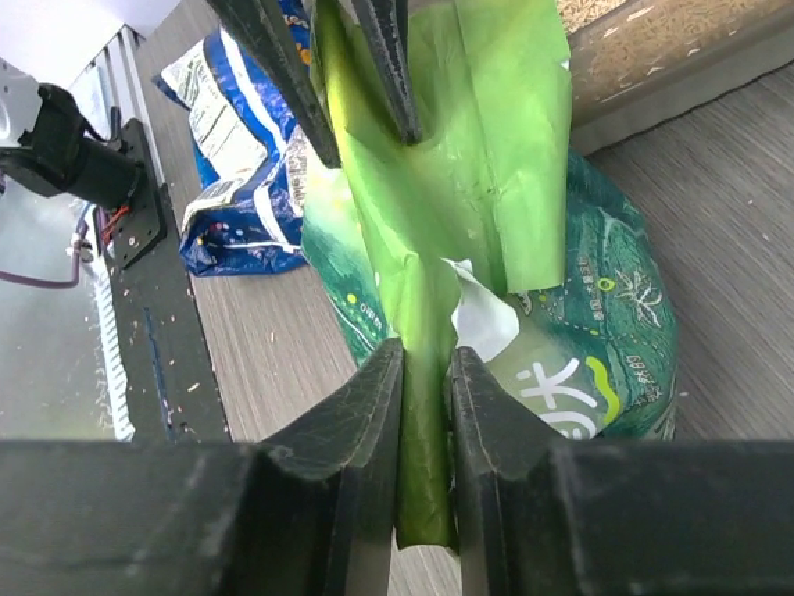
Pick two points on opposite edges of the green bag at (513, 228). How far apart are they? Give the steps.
Physical size: about 13.2 cm
Opposite edges: (327, 289), (621, 194)
Apparent size = sqrt((621 - 327)^2 + (289 - 194)^2) = 309 px
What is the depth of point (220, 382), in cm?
44.7
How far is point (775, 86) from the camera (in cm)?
29.7
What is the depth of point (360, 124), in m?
0.18
